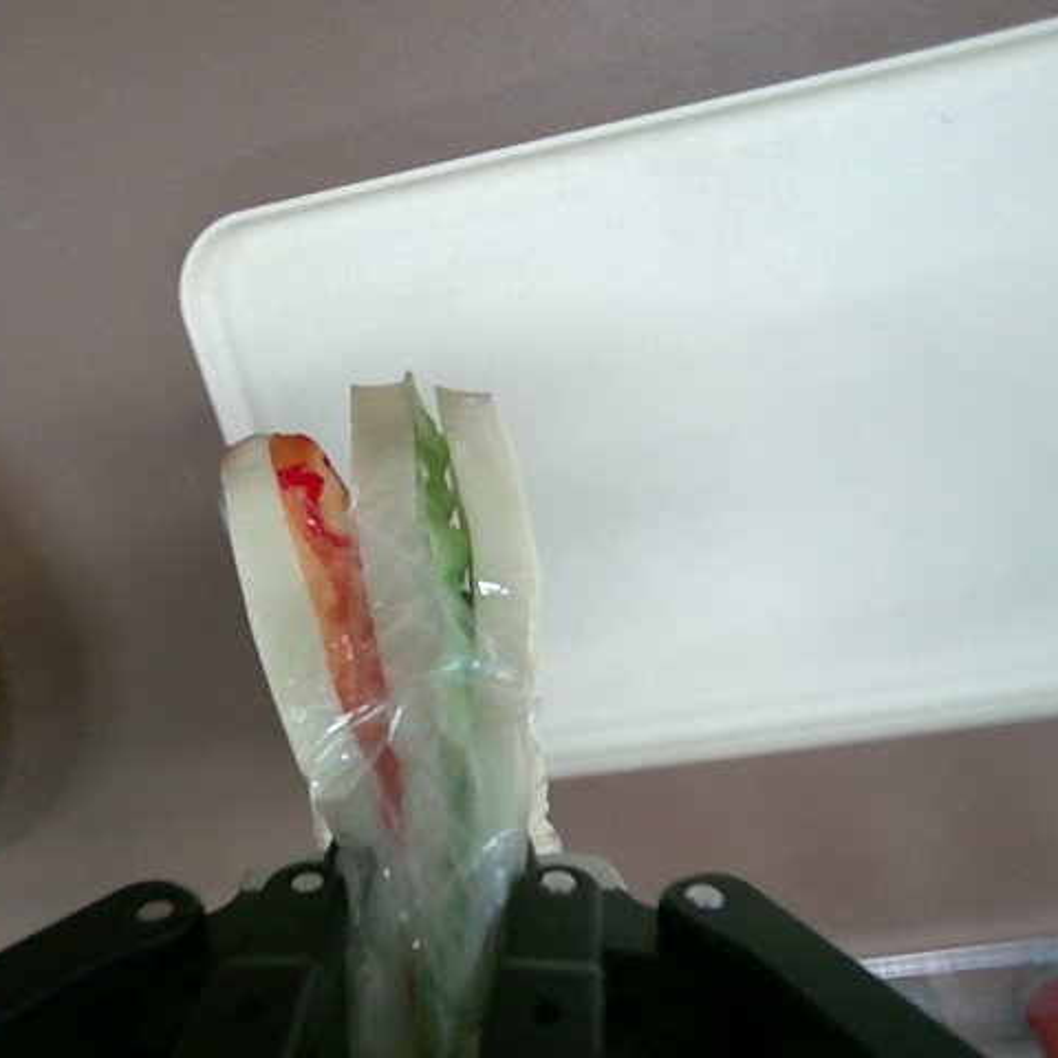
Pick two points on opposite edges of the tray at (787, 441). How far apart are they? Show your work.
Physical span ~ 27.3 cm
Edge pixels: (681, 109), (831, 744)
Span in the image = sqrt((831 - 681)**2 + (744 - 109)**2) = 652 px
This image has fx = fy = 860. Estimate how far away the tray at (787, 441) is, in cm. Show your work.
Depth = focal length * physical span / span in the image = 860 * 27.3 / 652 = 36.0 cm
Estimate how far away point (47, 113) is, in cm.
31.0
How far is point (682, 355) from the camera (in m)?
0.325
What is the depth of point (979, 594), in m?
0.355
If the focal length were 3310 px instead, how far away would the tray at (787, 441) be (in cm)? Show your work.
Depth = focal length * physical span / span in the image = 3310 * 27.3 / 652 = 138.6 cm
